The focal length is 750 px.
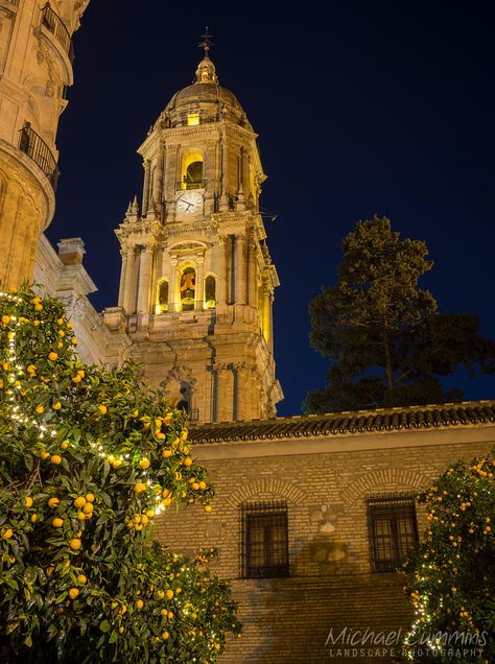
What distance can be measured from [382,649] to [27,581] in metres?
12.0

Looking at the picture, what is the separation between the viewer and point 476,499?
11.2 metres

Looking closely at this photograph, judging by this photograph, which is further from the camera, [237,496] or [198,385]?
[198,385]

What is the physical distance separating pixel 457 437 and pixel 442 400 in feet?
46.4

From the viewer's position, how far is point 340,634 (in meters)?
15.7

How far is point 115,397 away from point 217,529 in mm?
11355

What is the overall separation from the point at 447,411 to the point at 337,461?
302cm

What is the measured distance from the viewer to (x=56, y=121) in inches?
861

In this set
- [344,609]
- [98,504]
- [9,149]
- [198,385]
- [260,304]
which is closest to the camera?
[98,504]

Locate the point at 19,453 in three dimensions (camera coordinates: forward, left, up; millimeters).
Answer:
(5895, 1785, -952)

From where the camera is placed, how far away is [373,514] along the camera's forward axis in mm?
16969

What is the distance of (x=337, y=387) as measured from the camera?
110 ft

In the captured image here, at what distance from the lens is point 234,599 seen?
53.9ft

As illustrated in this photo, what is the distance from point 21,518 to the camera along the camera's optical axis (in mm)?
5672

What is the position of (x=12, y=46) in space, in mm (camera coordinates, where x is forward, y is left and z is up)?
(20203, 6313, 7656)

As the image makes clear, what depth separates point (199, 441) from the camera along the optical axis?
18078mm

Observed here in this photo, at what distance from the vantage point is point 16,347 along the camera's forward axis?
6.93 m

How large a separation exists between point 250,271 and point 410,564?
31601mm

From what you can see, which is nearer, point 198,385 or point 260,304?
point 198,385

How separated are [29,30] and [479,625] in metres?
18.7

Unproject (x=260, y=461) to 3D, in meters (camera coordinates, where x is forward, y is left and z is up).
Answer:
(17.88, -0.31, -3.08)

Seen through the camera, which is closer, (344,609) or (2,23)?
(344,609)

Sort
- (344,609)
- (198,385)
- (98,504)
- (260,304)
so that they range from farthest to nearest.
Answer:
(260,304)
(198,385)
(344,609)
(98,504)
